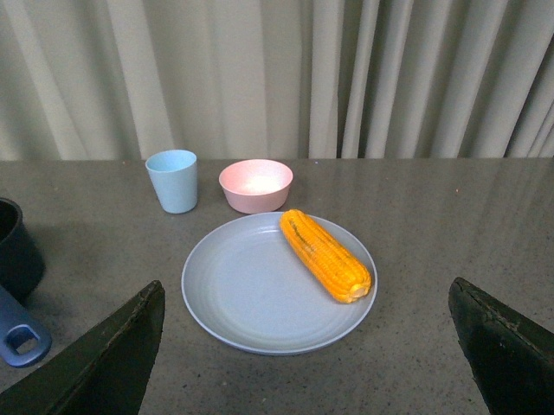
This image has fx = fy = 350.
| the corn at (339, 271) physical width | 5 cm |
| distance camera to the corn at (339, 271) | 38 cm |
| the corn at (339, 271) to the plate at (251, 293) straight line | 11 cm |
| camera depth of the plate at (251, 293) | 40 cm |
